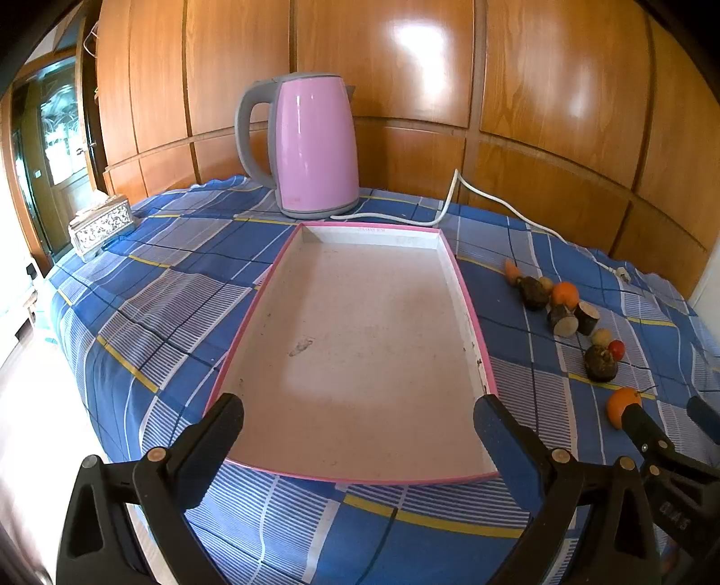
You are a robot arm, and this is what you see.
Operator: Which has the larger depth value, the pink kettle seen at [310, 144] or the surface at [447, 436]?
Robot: the pink kettle seen at [310, 144]
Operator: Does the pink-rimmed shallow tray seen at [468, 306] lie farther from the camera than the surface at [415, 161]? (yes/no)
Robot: no
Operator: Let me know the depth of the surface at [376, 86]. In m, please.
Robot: 0.391 m
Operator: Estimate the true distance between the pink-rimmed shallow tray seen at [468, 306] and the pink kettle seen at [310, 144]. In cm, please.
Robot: 30.8 cm
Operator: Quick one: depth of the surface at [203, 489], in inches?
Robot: 2.5 in
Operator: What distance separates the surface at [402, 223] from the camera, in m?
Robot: 0.403 m
